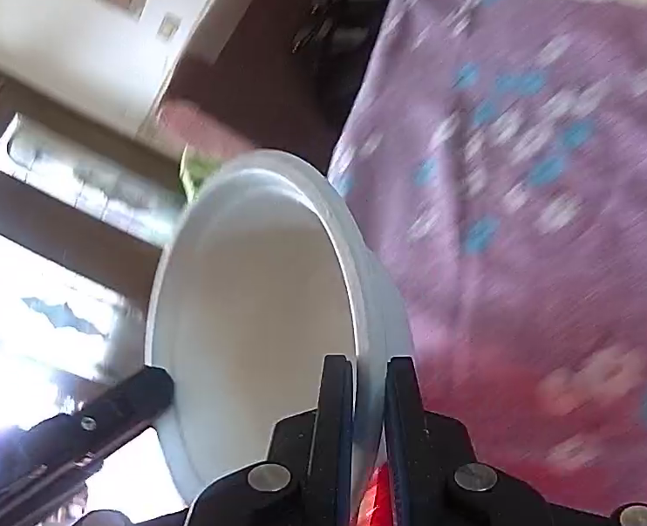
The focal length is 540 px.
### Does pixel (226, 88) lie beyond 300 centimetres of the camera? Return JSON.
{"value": false}

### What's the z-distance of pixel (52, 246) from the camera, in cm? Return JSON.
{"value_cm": 291.5}

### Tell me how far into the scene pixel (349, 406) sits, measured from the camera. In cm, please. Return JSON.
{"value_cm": 11.2}

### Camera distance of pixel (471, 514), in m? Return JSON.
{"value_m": 0.073}

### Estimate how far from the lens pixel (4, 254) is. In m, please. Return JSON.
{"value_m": 2.757}

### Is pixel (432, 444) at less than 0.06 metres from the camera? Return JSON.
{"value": false}

